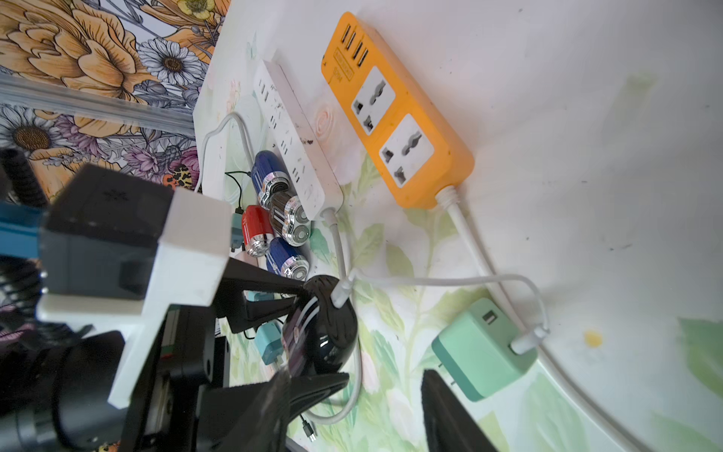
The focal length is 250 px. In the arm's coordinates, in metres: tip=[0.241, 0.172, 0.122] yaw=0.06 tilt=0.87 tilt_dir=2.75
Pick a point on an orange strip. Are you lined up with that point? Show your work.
Orange strip: pixel (395, 113)
Where the gripper would land if lowered vertically: (461, 313)
Error right in the image ≈ -0.052 m
Error up in the image ≈ 0.119 m
Image right, in the arm's axes = (cos(yaw), sin(yaw)) = (cos(0.06), sin(0.06)) = (0.998, 0.060)
Image up, in the arm's axes = (-sin(yaw), cos(yaw)) = (-0.060, 0.998)
Move = error right × image right + error up × image up = -0.052 × (0.998, 0.060) + 0.119 × (-0.060, 0.998) = (-0.059, 0.116) m
Target = tip + move = (0.241, 0.172) + (-0.059, 0.116) = (0.182, 0.288) m
Length of the move = √((-0.059)² + 0.116²) = 0.130 m
Lined up (within 0.02 m)? 0.130 ≥ 0.02, so no
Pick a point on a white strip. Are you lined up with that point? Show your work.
White strip: pixel (293, 144)
Where the gripper would land if lowered vertically: (461, 313)
Error right in the image ≈ -0.200 m
Error up in the image ≈ 0.122 m
Image right, in the arm's axes = (cos(yaw), sin(yaw)) = (cos(0.06), sin(0.06)) = (0.998, 0.060)
Image up, in the arm's axes = (-sin(yaw), cos(yaw)) = (-0.060, 0.998)
Move = error right × image right + error up × image up = -0.200 × (0.998, 0.060) + 0.122 × (-0.060, 0.998) = (-0.207, 0.110) m
Target = tip + move = (0.241, 0.172) + (-0.207, 0.110) = (0.034, 0.282) m
Length of the move = √((-0.207)² + 0.110²) = 0.234 m
Lined up (within 0.02 m)? 0.234 ≥ 0.02, so no
